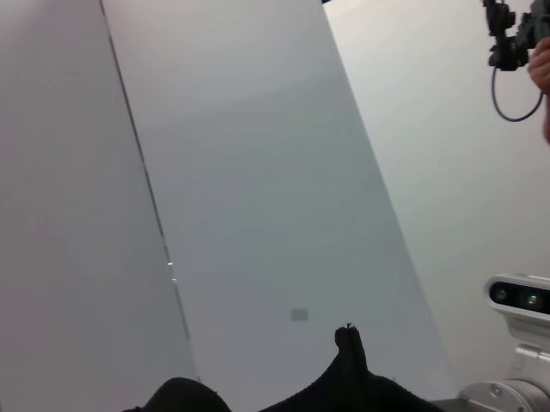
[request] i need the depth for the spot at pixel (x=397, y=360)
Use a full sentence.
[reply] The spot at pixel (x=397, y=360) lies at roughly 824 millimetres from the camera.
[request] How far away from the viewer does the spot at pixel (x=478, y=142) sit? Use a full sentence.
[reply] In this image, the depth of the spot at pixel (x=478, y=142) is roughly 2080 millimetres.
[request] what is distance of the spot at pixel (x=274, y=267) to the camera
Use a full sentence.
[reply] Looking through the camera, the spot at pixel (x=274, y=267) is about 895 millimetres away.
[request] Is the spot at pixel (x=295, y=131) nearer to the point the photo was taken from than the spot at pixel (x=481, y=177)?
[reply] Yes.
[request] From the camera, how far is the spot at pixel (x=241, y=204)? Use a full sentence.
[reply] From the lens, the spot at pixel (x=241, y=204) is about 924 millimetres away.
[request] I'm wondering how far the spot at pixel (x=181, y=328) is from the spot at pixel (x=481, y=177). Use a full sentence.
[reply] In the real scene, the spot at pixel (x=481, y=177) and the spot at pixel (x=181, y=328) are separated by 1588 millimetres, point to point.
